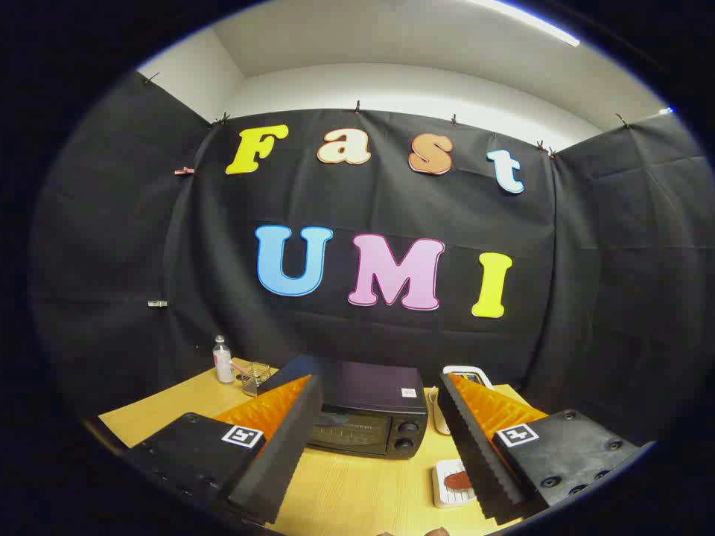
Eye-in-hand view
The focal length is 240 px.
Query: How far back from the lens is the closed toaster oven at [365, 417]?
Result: 0.350 m
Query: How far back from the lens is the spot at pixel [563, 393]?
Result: 0.661 m
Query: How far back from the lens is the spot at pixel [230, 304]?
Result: 0.915 m
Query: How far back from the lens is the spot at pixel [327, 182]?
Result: 0.962 m
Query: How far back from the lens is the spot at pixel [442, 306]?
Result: 0.905 m
